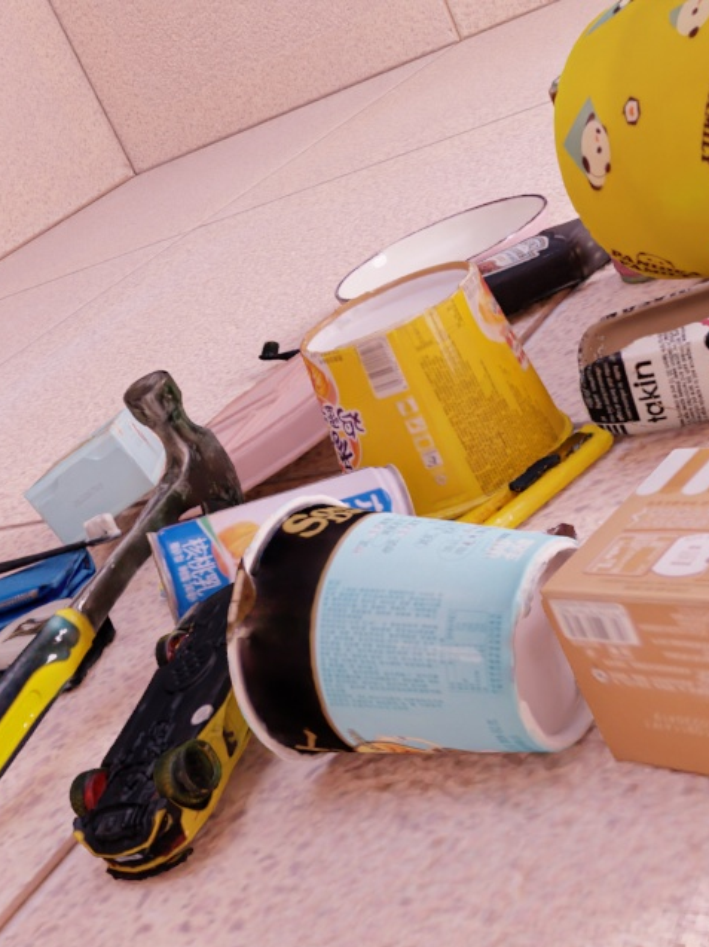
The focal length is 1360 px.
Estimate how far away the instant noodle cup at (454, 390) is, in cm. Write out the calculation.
Edges: (365, 294), (489, 497)
True size: about 13.6 cm
Apparent size = sqrt((489 - 365)^2 + (497 - 294)^2) = 238 px
Distance from the camera = focal length * true size / apparent size = 1360 * 13.6 / 238 = 77.7 cm
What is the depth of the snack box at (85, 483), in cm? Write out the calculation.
Edges: (46, 524), (154, 434)
True size: about 10.0 cm
Apparent size = sqrt((154 - 46)^2 + (524 - 434)^2) = 141 px
Distance from the camera = focal length * true size / apparent size = 1360 * 10.0 / 141 = 96.5 cm
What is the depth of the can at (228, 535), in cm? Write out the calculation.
Edges: (160, 579), (399, 470)
True size: about 13.7 cm
Apparent size = sqrt((399 - 160)^2 + (579 - 470)^2) = 263 px
Distance from the camera = focal length * true size / apparent size = 1360 * 13.7 / 263 = 70.8 cm
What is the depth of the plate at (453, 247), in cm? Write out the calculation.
Edges: (339, 283), (545, 206)
True size: about 18.6 cm
Apparent size = sqrt((545 - 339)^2 + (283 - 206)^2) = 220 px
Distance from the camera = focal length * true size / apparent size = 1360 * 18.6 / 220 = 115.0 cm
